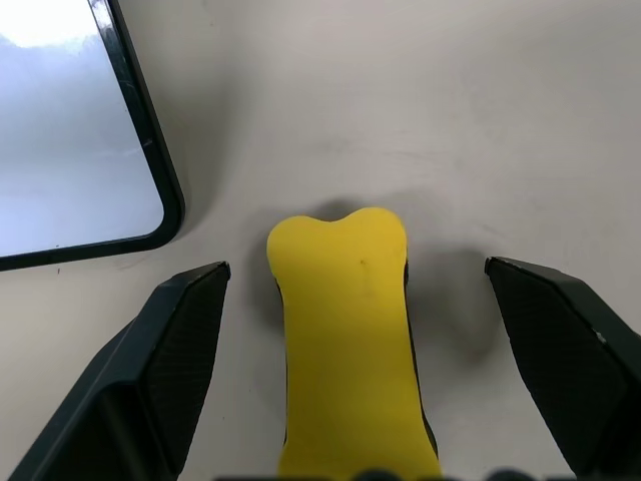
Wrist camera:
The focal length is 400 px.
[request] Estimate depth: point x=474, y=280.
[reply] approx. 11.0cm
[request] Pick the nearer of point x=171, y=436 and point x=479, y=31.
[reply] point x=171, y=436
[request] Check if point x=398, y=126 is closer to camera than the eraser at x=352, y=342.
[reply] no
